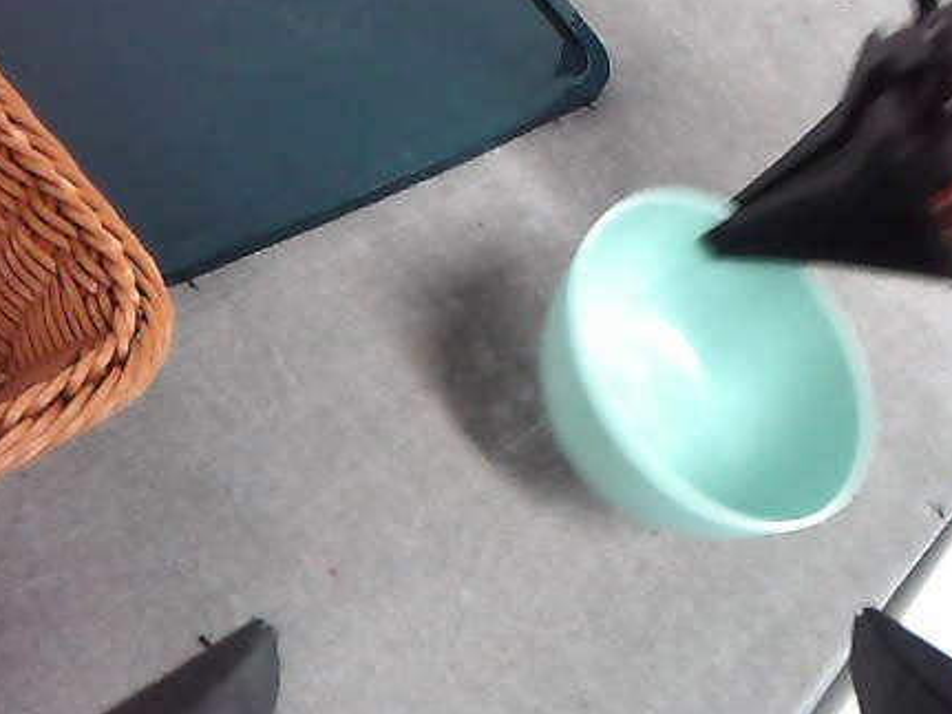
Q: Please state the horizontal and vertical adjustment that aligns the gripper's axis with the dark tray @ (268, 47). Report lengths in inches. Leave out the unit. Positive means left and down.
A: [+4.7, -2.5]
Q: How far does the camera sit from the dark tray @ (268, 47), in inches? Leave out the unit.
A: 15.7
